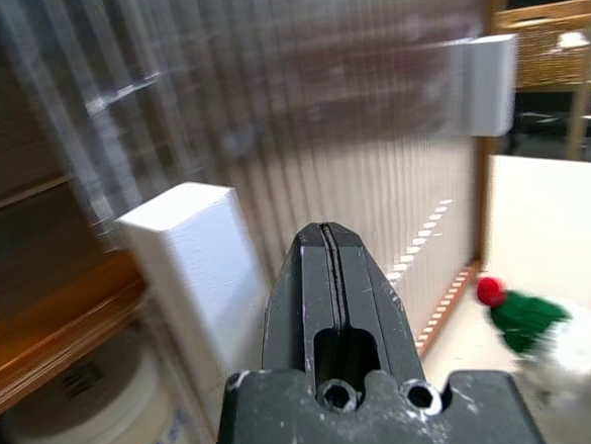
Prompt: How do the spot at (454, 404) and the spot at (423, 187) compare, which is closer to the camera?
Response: the spot at (454, 404)

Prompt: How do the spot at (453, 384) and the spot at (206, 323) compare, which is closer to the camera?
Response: the spot at (453, 384)

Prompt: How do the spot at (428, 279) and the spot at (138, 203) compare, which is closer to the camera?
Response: the spot at (138, 203)

